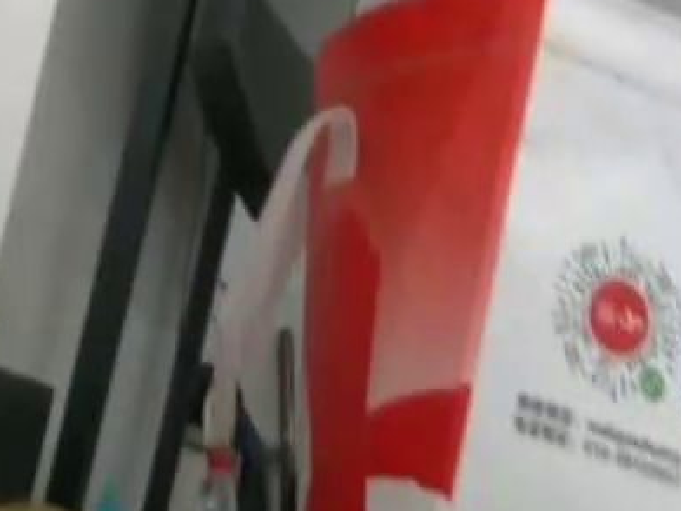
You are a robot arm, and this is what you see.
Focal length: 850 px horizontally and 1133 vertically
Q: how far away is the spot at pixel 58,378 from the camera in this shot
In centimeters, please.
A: About 113.5 centimeters from the camera.
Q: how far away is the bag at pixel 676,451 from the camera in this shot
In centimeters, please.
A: About 31.1 centimeters from the camera.
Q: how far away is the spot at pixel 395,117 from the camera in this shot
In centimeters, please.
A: About 35.9 centimeters from the camera.
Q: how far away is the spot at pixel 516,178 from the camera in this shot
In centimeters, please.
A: About 32.6 centimeters from the camera.
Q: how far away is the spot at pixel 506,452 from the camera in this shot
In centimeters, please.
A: About 31.3 centimeters from the camera.
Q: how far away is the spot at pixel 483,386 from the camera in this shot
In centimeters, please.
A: About 31.4 centimeters from the camera.
